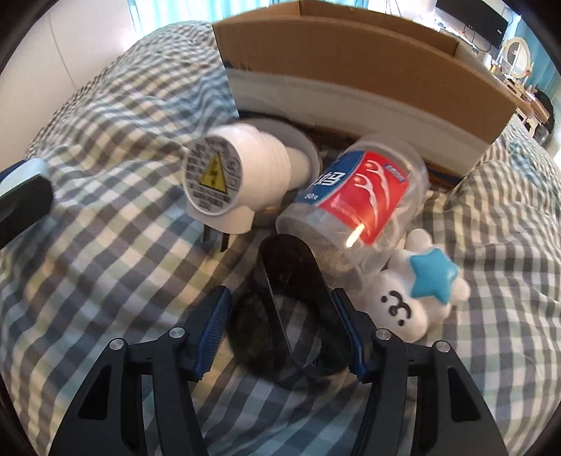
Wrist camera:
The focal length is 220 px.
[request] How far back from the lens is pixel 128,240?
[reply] About 9.5 cm
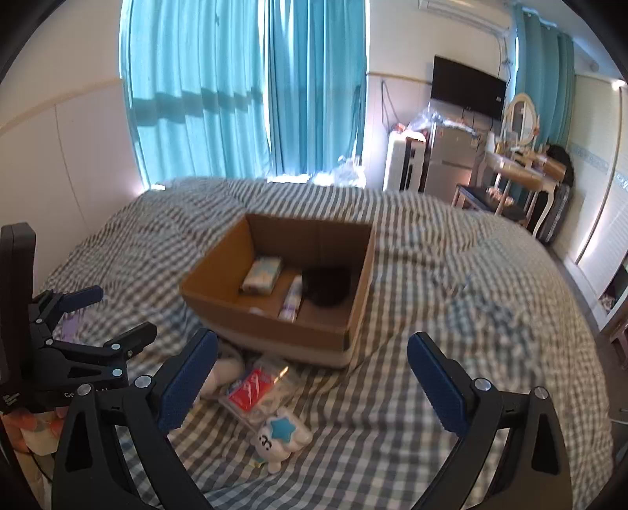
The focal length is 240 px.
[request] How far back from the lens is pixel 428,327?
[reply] About 31.1 cm
